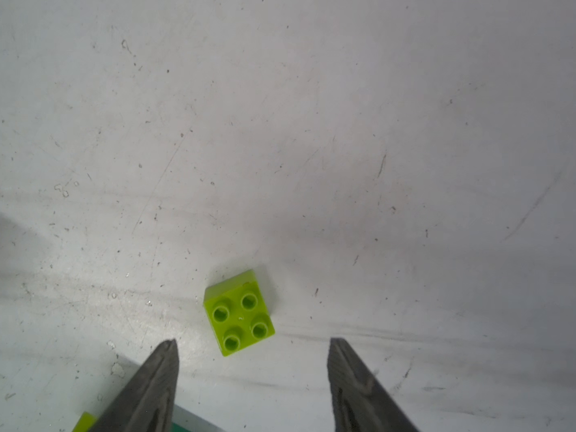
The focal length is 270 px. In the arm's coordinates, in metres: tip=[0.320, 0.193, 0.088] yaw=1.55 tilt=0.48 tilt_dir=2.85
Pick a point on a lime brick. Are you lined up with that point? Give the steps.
Lime brick: at (238, 315)
Going straight down, the gripper lands at: (241, 302)
Error right in the picture ≈ -0.002 m
Error up in the picture ≈ -0.007 m
Picture right, in the arm's axes = (cos(yaw), sin(yaw)) = (cos(1.55), sin(1.55)) = (0.021, 1.000)
Picture up, in the arm's axes = (-sin(yaw), cos(yaw)) = (-1.000, 0.021)
Move = error right · picture right + error up · picture up = -0.002 · (0.021, 1.000) + (-0.007) · (-1.000, 0.021) = (0.007, -0.002) m
Target = tip + move = (0.320, 0.193) + (0.007, -0.002) = (0.327, 0.191) m
Distance to move = √(0.007² + (-0.002)²) = 0.007 m
Lined up (within 0.02 m)? 0.007 < 0.02, so yes
